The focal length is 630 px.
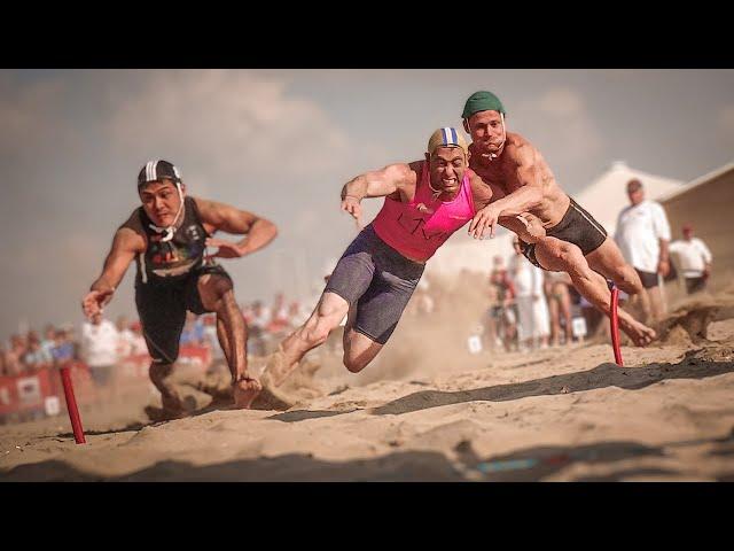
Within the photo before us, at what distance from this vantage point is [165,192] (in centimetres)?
493

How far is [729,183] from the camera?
13.0m

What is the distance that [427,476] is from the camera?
2422 millimetres

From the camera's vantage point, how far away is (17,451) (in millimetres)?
3846

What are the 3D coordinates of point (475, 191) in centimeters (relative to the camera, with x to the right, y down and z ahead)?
(76, -59, 443)

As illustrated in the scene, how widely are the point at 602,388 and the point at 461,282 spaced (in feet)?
41.8

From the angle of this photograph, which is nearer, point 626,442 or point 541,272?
point 626,442

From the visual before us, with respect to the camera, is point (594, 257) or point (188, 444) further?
point (594, 257)

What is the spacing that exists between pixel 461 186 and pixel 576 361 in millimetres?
2500

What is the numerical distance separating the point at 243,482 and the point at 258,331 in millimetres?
10937

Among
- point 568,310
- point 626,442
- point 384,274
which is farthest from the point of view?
point 568,310

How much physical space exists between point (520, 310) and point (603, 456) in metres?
8.60

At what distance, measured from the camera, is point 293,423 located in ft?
12.2

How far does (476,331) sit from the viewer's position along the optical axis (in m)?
11.8

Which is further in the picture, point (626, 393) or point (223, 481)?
point (626, 393)

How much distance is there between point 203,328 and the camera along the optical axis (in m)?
14.8

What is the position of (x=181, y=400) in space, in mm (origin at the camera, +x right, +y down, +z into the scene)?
(-1740, 1169, 5922)

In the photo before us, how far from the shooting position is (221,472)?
8.77 ft

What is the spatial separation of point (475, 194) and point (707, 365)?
1.84 m

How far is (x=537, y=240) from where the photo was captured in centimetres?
456

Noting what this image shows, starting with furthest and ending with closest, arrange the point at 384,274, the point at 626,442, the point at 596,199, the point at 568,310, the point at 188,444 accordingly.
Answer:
1. the point at 596,199
2. the point at 568,310
3. the point at 384,274
4. the point at 188,444
5. the point at 626,442

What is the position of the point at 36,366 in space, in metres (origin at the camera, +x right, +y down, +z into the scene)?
(-6.60, 1.82, 12.56)

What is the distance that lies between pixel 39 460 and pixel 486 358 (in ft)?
21.7
